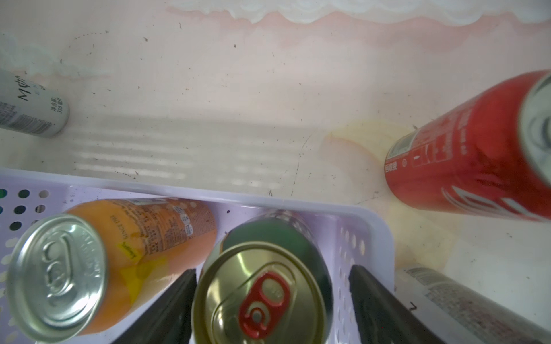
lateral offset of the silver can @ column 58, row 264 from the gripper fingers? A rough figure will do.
10 cm to the left

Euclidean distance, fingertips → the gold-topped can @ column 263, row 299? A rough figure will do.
Approximately 2 cm

